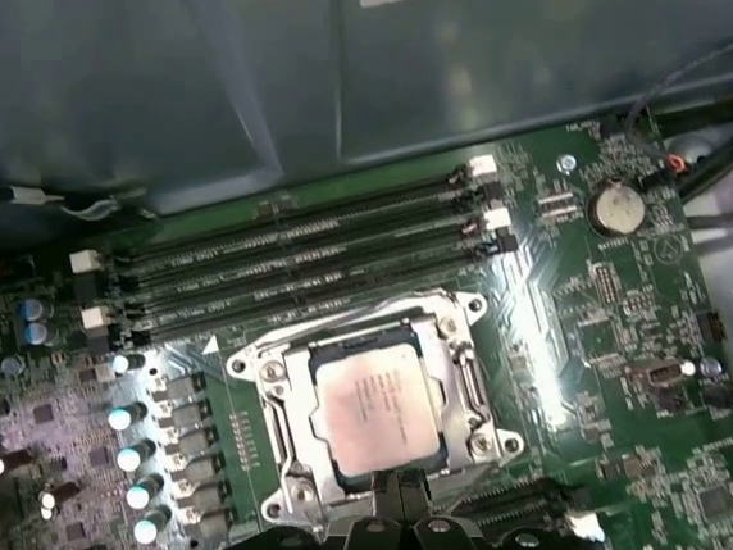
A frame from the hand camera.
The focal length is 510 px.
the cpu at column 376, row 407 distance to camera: 187 mm
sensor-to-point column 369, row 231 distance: 199 mm
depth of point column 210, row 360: 194 mm
